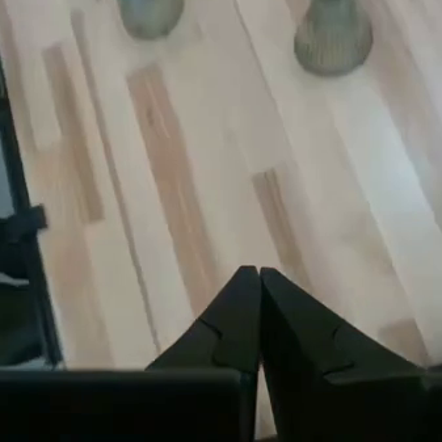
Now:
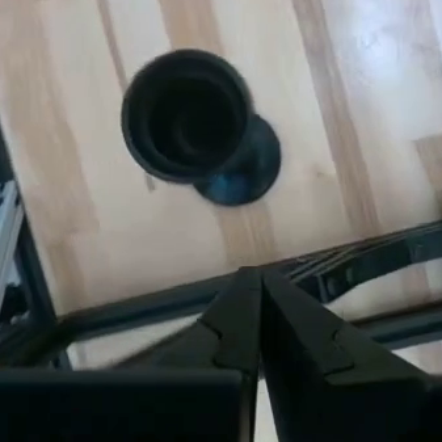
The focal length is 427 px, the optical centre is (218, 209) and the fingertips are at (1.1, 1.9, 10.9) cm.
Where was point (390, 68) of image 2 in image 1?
[349, 271]
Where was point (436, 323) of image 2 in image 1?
out of view
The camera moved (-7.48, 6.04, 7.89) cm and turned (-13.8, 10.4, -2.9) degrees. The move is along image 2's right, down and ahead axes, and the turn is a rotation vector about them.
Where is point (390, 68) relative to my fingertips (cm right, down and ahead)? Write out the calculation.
Same point in image 1: (349, 271)
Lens distortion: small
With the camera's turn undone = (349, 271) rotated by (13.8, -10.4, 2.9) degrees = (266, 171)
Parallax in x = 266 − 390 = -124 px
Pixels from centre = 266 − 218 = 48 px
Depth = (focal length × move right − pixels from centre × move ahead) / parallax = (427 × (-7.48) − 48 × 7.89) / (-124) = (-3193.96 − 378.72) / (-124) = -3572.68 / (-124) = 28.8 cm
Right of the camera = (x − centre x) × depth / focal length = (390 − 218) × 28.8 / 427 = 11.6 cm
Down from the camera = (y − centre y) × depth / focal length = (68 − 209) × 28.8 / 427 = -9.5 cm
From the fingertips = (right, down, depth) − fingertips = (11.6, -9.5, 28.8) − (1.1, 1.9, 10.9) = (10.5, -11.4, 17.9) cm
Between the fingers? no
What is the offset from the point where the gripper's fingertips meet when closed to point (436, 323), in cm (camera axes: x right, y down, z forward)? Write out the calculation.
Same point in image 1: out of view, so can't triangulate
Depth by eye ≈ 28.1 cm
Right of the camera ≈ 14.5 cm
Down from the camera ≈ 7.6 cm
From the fingertips = (right, down, depth) − fingertips = (14.5, 7.6, 28.1) − (1.1, 1.9, 10.9) = (13.4, 5.7, 17.2) cm
Between the fingers? no
